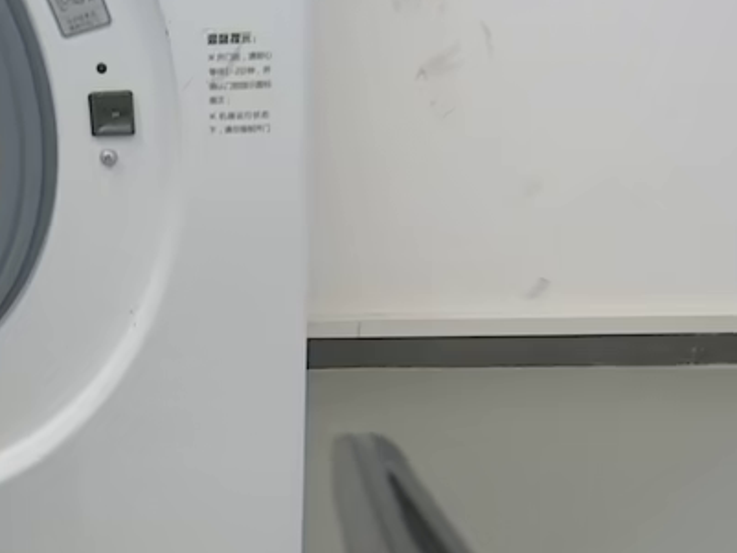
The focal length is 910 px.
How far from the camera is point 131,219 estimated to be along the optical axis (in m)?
0.476

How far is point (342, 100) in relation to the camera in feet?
3.454

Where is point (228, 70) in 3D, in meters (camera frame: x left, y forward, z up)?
(0.066, 0.434, 0.095)

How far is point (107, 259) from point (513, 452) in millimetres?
660

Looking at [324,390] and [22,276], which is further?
[324,390]

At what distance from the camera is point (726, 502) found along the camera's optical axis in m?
0.976

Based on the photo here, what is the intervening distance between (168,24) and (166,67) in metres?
0.024

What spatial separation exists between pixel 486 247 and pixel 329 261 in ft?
0.588

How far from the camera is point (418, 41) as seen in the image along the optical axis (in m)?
1.041

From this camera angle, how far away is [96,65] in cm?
44.4

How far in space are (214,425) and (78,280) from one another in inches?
4.47

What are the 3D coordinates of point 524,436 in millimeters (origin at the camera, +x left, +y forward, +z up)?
(-168, 1069, -179)

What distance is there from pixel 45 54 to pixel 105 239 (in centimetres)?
9.9

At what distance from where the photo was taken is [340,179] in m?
1.091

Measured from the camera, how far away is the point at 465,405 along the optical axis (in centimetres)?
112.1

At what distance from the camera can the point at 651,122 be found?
1.101m

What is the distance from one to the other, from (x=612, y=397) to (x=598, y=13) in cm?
42.3

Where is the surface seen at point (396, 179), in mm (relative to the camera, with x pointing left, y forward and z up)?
(-24, 1097, 108)

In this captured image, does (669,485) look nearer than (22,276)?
No

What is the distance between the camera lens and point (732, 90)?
1097 mm
